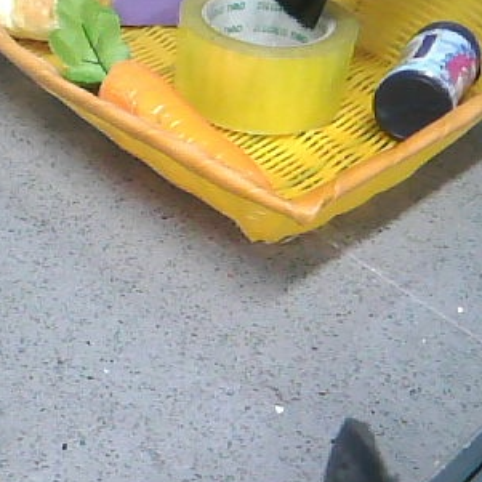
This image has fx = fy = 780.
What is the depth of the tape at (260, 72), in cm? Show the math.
Physical span: about 10.2 cm
Opposite edges: (178, 49), (344, 73)
Span in pixels = sqrt((344 - 178)^2 + (73 - 49)^2) = 168 px
Depth = focal length * physical span / span in pixels = 780 * 10.2 / 168 = 47.4 cm
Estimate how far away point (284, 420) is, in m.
0.346
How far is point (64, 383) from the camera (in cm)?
35.3
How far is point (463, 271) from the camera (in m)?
0.420
